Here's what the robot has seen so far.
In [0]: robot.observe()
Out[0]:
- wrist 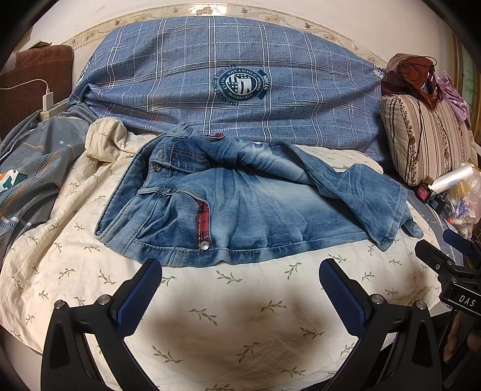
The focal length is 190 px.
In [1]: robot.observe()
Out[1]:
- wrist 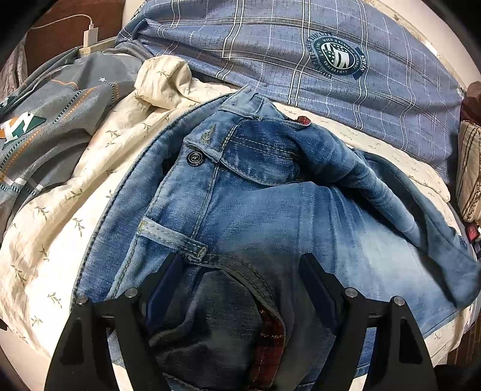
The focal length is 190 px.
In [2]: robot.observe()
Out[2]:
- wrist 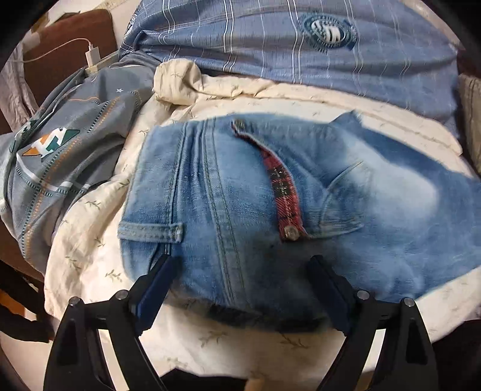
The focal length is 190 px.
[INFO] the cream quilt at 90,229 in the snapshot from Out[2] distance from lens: 15.1 cm
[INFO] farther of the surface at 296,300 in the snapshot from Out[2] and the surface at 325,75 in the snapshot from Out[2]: the surface at 325,75 in the snapshot from Out[2]
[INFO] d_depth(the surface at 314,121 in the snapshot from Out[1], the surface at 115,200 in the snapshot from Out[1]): 17.0 cm
